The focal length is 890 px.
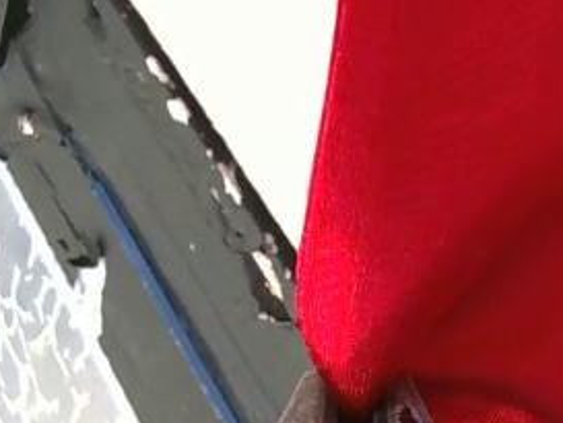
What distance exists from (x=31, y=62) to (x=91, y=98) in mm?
47

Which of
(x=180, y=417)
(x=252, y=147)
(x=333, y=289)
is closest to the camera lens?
(x=333, y=289)

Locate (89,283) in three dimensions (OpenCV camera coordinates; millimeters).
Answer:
(-71, 28, 346)

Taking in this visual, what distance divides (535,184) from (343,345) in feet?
0.135

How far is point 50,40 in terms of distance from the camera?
0.346 metres

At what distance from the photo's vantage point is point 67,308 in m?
0.368

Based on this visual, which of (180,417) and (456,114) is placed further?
(180,417)

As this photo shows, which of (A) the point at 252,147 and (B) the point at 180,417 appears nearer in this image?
(A) the point at 252,147

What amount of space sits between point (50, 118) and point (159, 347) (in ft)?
0.326

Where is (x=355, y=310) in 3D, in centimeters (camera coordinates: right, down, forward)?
(1.1, 1.4, 12.9)

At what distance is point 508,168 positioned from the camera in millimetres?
137

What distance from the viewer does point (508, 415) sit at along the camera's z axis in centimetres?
16.1

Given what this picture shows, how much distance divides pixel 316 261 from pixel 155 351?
191 millimetres

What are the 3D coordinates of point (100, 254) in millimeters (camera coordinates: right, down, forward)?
(-65, 16, 333)

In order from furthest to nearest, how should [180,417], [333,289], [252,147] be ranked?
1. [180,417]
2. [252,147]
3. [333,289]

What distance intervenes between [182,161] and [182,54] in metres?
0.033

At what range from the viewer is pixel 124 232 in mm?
320

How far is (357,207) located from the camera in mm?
132

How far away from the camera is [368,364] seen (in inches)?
5.11

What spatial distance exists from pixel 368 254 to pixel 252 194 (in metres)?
0.132

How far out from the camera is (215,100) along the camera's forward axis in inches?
10.50

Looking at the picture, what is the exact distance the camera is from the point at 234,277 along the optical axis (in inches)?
10.77
